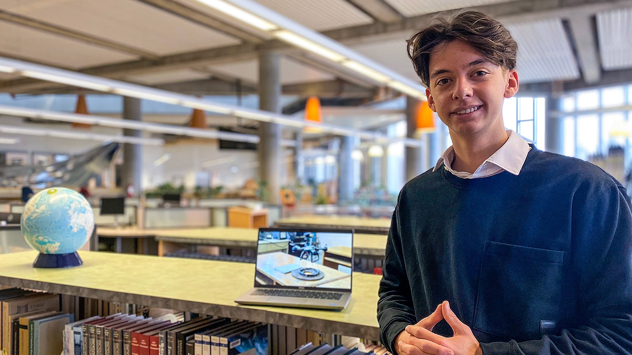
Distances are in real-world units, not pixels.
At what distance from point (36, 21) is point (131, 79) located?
17.4 ft

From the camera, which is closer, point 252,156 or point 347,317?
point 347,317

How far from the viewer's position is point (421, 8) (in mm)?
8562

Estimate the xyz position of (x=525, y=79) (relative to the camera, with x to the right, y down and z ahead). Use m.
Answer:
(5.83, -2.71, 13.70)

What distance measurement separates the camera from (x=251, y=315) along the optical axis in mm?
1747

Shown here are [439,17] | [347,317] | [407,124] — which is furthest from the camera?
[407,124]

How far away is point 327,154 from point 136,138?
8.98 metres

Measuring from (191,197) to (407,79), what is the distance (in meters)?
8.96

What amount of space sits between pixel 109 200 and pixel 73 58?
6.71 metres

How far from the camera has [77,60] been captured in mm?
12469

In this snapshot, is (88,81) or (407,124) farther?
(407,124)

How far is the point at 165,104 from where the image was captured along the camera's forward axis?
754 inches

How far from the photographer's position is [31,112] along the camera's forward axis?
27.1 feet

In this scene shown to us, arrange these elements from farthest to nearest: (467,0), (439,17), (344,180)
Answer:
(344,180) > (467,0) > (439,17)

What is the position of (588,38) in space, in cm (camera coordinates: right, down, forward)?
(528, -269, 953)

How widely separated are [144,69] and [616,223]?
12.8 metres

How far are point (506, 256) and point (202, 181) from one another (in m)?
20.8

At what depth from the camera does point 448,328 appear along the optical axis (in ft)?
3.90

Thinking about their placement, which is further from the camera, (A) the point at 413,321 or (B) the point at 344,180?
(B) the point at 344,180

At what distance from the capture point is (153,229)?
716 cm

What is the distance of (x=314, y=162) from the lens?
74.1 feet

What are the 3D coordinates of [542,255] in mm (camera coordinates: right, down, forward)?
(484, 167, 1053)

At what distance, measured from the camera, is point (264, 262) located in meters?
2.01
